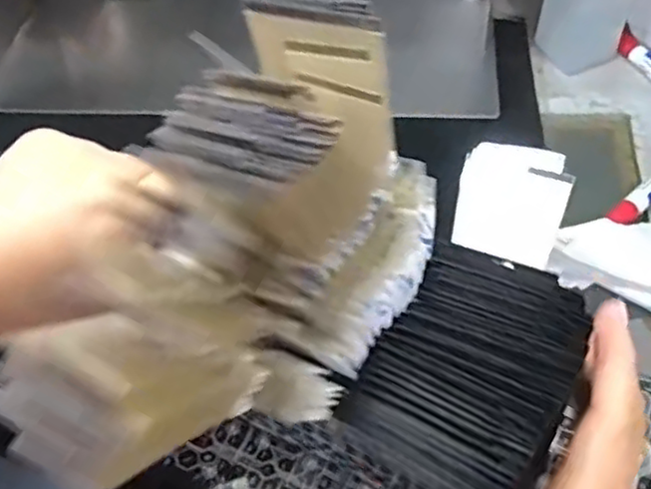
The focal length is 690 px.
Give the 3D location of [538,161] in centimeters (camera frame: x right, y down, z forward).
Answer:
(12.5, -4.9, 40.6)

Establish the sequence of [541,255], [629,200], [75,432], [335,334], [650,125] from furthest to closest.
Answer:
[650,125], [629,200], [541,255], [335,334], [75,432]

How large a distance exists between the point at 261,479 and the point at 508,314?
17.7cm

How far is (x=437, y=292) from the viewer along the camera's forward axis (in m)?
0.27

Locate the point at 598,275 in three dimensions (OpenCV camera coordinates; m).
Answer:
(0.188, 0.022, 0.478)

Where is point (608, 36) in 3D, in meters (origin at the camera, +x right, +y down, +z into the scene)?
(0.242, -0.178, 0.594)

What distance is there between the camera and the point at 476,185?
0.42 m

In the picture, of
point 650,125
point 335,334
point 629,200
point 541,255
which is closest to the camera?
point 335,334

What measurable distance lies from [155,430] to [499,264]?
158 millimetres

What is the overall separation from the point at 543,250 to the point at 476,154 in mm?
74

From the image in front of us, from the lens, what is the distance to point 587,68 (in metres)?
0.61

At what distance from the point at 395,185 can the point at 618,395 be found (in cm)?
11.0

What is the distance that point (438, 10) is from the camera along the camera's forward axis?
2.305 ft

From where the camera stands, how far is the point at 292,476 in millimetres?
365

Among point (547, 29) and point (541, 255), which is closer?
point (541, 255)

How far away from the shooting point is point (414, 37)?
72.4 cm

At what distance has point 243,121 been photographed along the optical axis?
0.18 meters

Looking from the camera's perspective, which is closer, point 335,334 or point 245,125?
point 245,125

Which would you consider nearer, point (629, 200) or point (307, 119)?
point (307, 119)

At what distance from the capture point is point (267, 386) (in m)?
0.22

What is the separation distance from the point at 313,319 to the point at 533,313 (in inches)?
3.36

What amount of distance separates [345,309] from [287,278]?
26 mm

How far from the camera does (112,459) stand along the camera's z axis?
159mm
